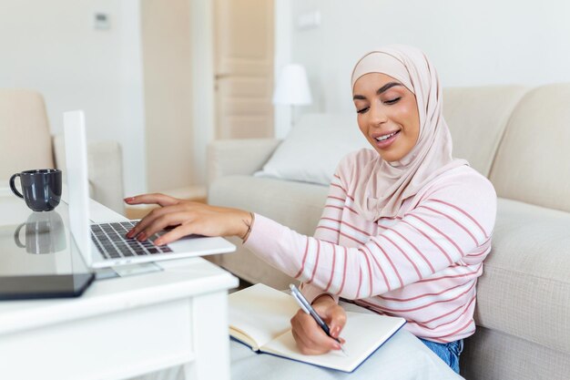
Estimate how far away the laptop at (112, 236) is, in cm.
62.9
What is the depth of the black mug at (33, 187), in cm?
95.8
